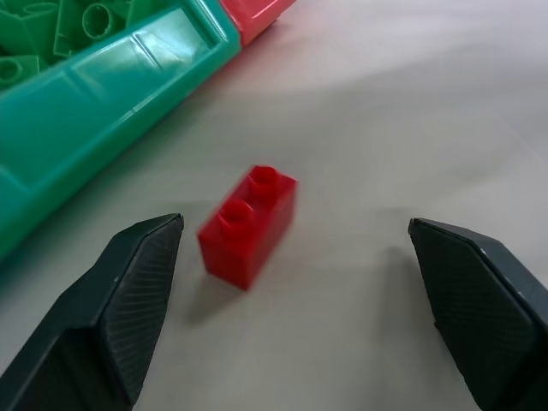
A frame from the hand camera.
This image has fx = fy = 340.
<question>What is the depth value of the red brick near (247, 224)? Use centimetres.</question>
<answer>The red brick near (247, 224) is at a depth of 9.6 centimetres.</answer>
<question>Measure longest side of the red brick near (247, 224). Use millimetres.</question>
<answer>Judging from the image, the red brick near (247, 224) is about 40 millimetres long.</answer>
